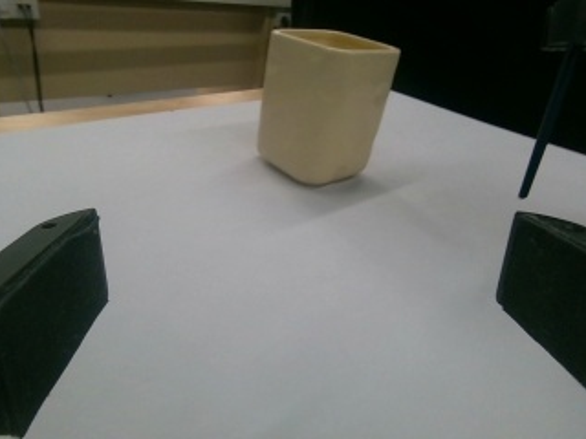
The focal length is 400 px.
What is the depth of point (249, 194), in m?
0.317
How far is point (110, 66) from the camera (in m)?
1.523
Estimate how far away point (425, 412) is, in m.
0.176
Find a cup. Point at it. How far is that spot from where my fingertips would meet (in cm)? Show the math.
Where the fingertips would meet: pixel (295, 226), depth: about 11.2 cm
Cup: pixel (332, 68), depth: about 28.2 cm
Forward = object depth - fingertip depth = 28.2 - 11.2 = 17.0 cm
Right of the fingertips: about 4.1 cm
Down from the fingertips: about -11.0 cm
Distance = sqrt(forward^2 + right^2 + down^2) = sqrt(17.0^2 + 4.1^2 + (-11.0)^2) = 20.7 cm
